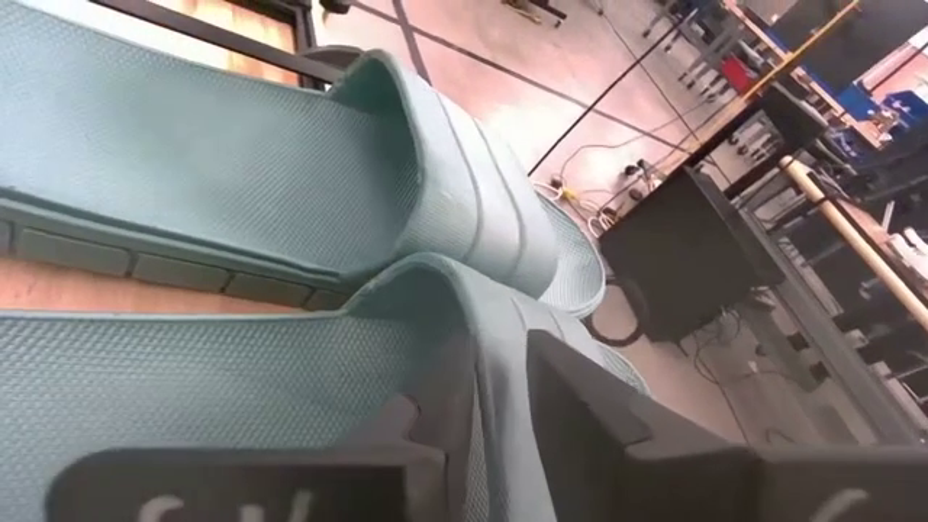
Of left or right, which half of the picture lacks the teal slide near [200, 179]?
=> Right
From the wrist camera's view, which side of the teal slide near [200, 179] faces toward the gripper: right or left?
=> Right
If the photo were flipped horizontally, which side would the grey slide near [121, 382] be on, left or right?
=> Right
